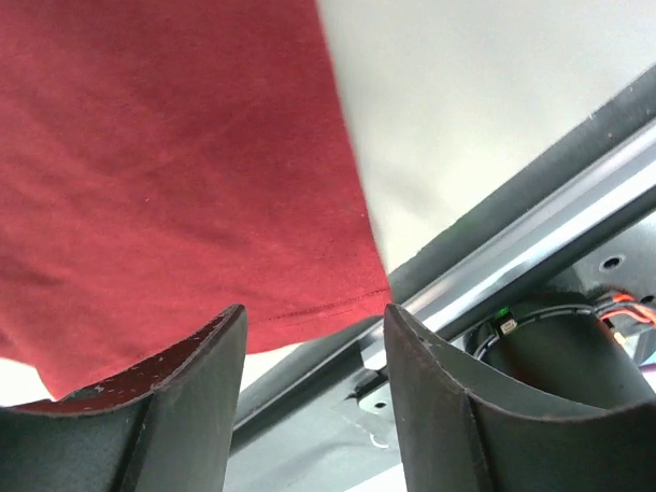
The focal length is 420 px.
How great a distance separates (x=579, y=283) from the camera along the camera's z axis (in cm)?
19.3

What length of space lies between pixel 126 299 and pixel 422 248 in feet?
0.432

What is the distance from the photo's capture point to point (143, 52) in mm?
115

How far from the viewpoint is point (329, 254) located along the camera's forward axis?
175 millimetres

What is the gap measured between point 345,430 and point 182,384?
22.3cm

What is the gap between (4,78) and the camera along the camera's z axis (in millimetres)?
116

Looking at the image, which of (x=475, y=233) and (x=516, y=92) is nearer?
(x=516, y=92)

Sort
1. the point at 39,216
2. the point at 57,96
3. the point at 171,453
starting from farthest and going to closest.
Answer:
the point at 39,216
the point at 57,96
the point at 171,453

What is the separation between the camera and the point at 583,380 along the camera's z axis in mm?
161

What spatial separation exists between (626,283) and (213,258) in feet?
0.623

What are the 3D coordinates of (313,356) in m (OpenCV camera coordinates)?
(-0.008, 0.061, 0.230)

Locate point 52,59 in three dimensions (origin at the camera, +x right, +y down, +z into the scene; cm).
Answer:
(-7.6, -5.1, 11.4)

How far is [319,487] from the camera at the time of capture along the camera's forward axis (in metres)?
0.337

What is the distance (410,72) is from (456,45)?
0.60 inches

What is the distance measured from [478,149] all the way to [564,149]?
0.042 metres

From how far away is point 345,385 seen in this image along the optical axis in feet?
0.786

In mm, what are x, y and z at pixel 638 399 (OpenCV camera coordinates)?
(114, 57, 154)

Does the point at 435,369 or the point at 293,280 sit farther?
the point at 293,280

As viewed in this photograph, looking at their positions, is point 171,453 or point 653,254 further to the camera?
point 653,254

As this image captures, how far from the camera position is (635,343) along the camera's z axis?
0.239m

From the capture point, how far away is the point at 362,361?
0.230 meters

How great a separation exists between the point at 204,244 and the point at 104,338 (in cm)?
8.0

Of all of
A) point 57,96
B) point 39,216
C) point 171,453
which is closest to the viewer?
point 171,453
